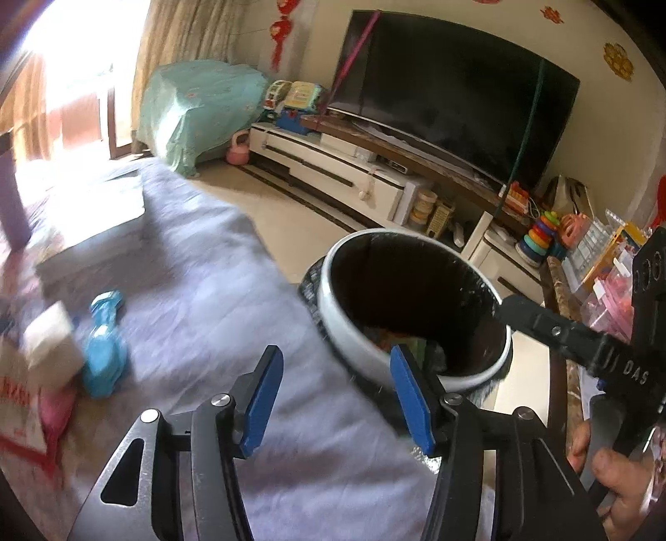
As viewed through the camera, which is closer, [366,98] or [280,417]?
[280,417]

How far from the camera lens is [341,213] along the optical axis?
4.226ft

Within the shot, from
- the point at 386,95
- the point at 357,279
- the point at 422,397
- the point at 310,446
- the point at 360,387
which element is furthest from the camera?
the point at 386,95

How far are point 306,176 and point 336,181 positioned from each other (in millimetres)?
202

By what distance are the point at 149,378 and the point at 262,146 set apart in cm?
161.0

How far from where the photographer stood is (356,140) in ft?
3.44

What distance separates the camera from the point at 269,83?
1.28 m

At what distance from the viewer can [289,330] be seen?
0.18 meters

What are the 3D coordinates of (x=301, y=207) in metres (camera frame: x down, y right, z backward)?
(-0.399, -0.181, -1.276)

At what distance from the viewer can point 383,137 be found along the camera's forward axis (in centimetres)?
104.3

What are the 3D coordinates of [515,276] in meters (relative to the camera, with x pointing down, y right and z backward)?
(-0.035, 0.723, -0.864)

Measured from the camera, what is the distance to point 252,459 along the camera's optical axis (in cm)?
11.3

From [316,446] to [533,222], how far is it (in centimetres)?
112.9

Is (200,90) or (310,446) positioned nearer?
(310,446)

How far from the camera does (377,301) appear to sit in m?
0.32

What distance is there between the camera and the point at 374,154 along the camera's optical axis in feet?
3.62

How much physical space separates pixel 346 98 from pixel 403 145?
0.48 metres
